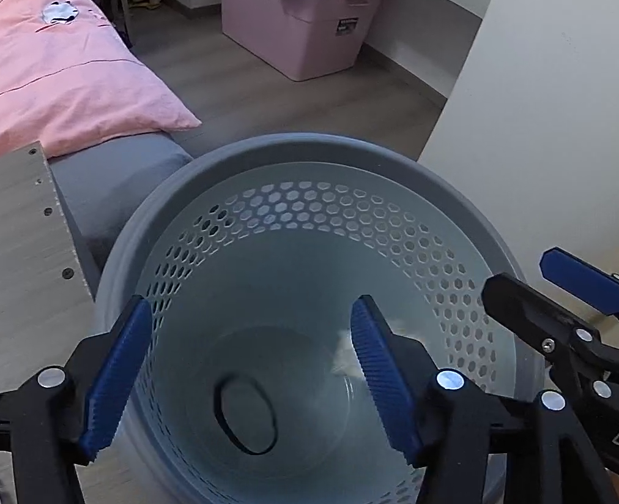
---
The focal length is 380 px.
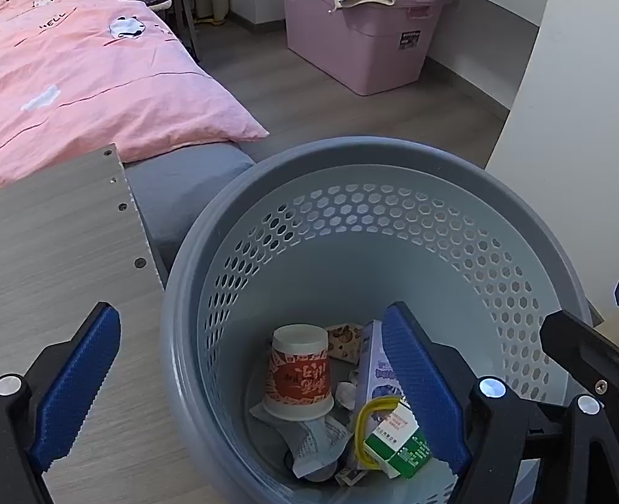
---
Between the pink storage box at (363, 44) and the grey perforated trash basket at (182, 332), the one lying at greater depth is the pink storage box.
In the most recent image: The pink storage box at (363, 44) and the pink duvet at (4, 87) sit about forty-eight inches from each other.
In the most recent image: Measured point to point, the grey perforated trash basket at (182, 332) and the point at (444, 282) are ten inches apart.
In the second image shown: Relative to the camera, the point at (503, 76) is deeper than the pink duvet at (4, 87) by thirty-five inches.
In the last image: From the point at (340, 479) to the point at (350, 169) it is twelve inches.
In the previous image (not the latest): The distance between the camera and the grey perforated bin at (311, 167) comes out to ten inches.
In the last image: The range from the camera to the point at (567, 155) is thirty-one inches.
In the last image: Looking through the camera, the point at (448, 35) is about fifty-nine inches away.
